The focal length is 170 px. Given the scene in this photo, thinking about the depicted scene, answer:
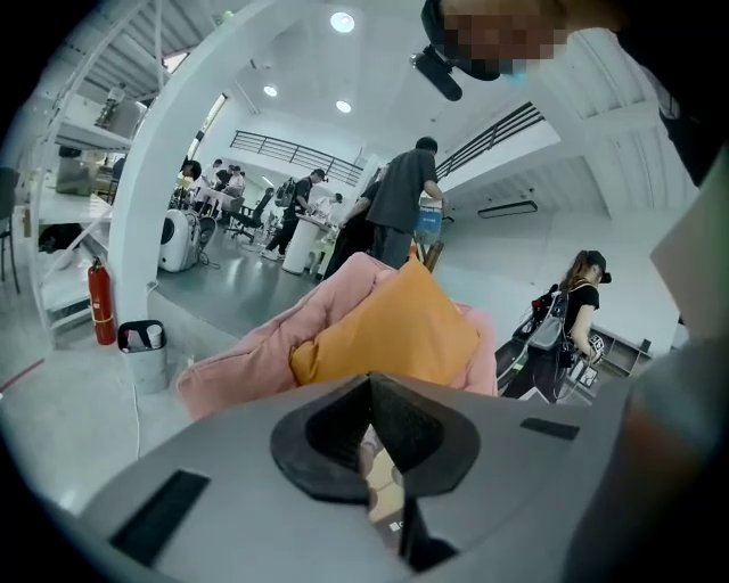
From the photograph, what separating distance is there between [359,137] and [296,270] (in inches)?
229.65

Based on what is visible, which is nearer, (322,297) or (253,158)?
(322,297)

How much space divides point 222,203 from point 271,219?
1.403m

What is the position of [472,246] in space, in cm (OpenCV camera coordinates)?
(238.0, -99.3, 343.4)

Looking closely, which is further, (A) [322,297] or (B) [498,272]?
(B) [498,272]

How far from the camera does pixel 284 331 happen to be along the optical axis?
0.398 m

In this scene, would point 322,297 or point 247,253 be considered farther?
point 247,253

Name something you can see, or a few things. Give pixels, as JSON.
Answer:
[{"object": "bin", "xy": [141, 341]}, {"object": "book", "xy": [385, 492]}]

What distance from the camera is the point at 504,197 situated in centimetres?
232.1

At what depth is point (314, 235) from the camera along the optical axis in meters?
2.162

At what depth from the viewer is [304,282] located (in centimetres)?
203.6

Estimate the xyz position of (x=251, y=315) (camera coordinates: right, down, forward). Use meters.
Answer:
(-0.686, 0.151, 0.921)

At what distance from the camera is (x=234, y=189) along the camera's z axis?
9.971 ft

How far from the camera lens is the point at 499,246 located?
2719 mm

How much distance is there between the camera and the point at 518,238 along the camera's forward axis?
2.331 meters

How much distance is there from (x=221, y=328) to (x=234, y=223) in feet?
11.877

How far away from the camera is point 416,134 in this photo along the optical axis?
13.594ft

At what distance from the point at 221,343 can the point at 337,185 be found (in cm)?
607.7
